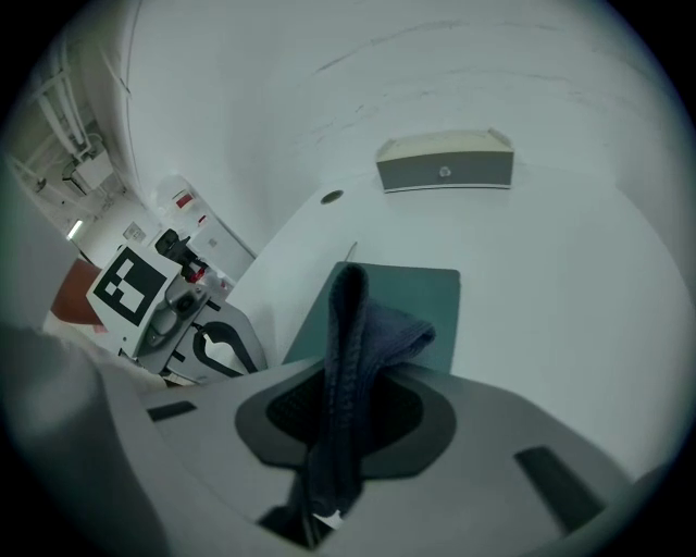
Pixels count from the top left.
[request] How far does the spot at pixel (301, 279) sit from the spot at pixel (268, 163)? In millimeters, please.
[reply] 517
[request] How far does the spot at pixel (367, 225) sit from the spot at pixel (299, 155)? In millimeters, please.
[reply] 372
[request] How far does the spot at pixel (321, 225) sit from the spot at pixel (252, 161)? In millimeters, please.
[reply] 476
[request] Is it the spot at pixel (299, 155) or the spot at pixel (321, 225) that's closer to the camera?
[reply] spot at pixel (321, 225)
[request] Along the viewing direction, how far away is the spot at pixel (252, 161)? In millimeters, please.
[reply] 491
